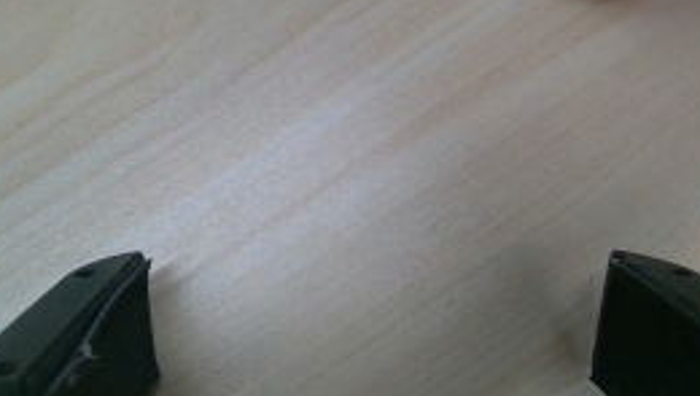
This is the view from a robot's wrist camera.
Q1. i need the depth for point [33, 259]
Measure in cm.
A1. 10.0 centimeters.

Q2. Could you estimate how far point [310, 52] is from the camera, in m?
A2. Approximately 0.115 meters.

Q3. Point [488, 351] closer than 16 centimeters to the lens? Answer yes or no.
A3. yes

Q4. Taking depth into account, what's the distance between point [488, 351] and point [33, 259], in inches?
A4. Estimated: 3.3 inches.

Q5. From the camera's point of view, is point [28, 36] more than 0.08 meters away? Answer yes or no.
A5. yes

